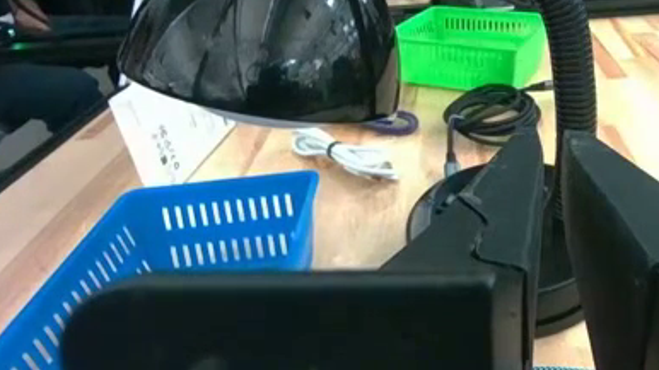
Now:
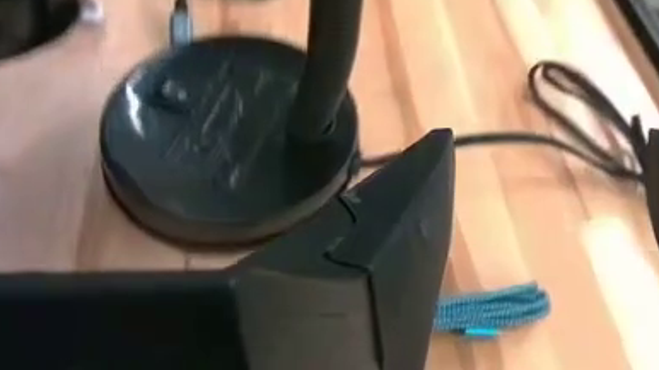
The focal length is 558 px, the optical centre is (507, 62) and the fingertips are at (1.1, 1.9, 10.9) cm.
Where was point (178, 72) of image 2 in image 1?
[450, 187]
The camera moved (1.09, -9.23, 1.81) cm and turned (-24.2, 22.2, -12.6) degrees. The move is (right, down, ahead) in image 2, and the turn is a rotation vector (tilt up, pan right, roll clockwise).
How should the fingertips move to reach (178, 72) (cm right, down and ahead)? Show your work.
Same point in image 1: (450, 187)
Lens distortion: small
Corrected for the turn = (450, 187) rotated by (24.2, -22.2, 12.6) degrees = (205, -98)
Disparity in y = -98 - 72 = -170 px
Pixels from centre = -98 - 62 = -160 px
Depth = (focal length * move down - pixels from centre * move ahead) / disparity = (558 * (-9.23) - (-160) * 1.81) / (-170) = (-5150.34 - (-289.6)) / (-170) = -4860.74 / (-170) = 28.6 cm
Right of the camera ≈ -17.1 cm
Down from the camera ≈ 0.5 cm
From the fingertips = (right, down, depth) - fingertips = (-17.1, 0.5, 28.6) - (1.1, 1.9, 10.9) = (-18.2, -1.4, 17.7) cm
If I closed now, would that point be between the fingertips? no
